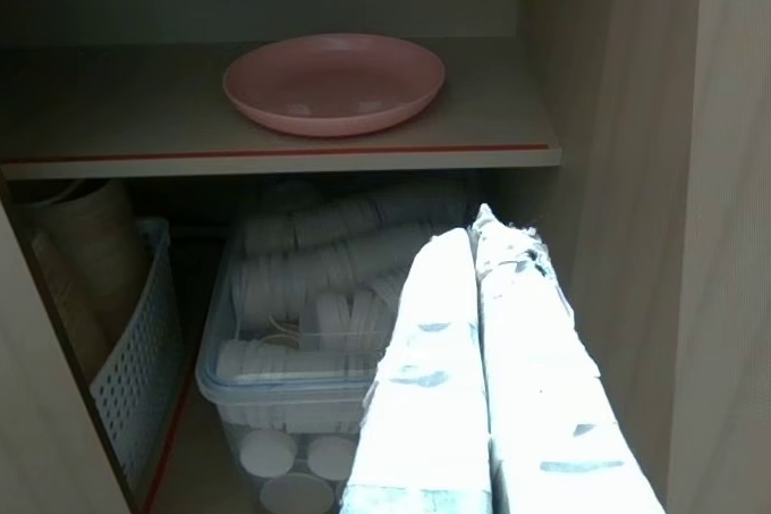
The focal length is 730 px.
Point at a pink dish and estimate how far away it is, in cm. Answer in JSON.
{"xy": [318, 84], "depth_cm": 69.8}
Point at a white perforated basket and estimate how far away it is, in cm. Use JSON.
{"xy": [142, 373], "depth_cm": 83.0}
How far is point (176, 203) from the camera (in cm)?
102.8
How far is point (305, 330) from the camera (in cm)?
75.3
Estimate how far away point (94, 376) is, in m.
0.796
